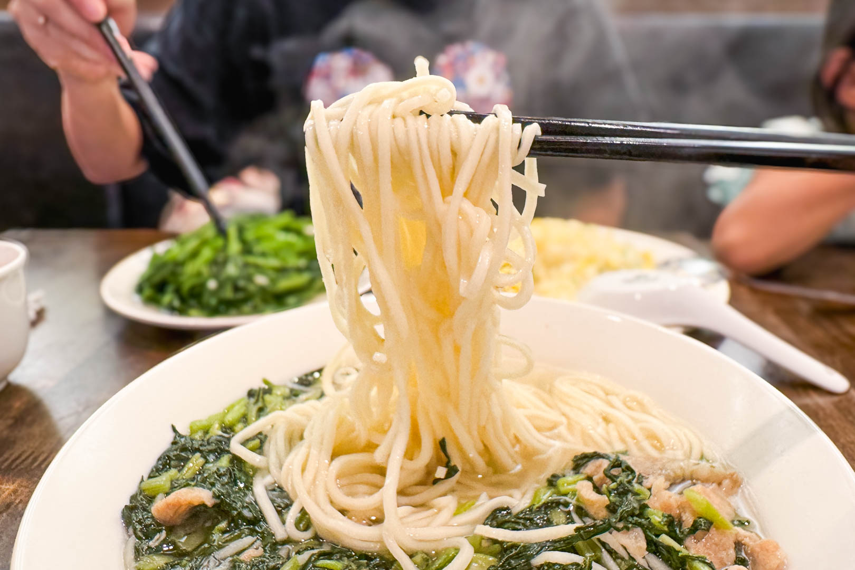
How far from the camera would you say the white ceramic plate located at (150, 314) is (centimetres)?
51.5 cm
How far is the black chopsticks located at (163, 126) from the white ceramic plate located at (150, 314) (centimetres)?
13.5 cm
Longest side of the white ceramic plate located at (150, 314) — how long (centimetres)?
20.4 cm
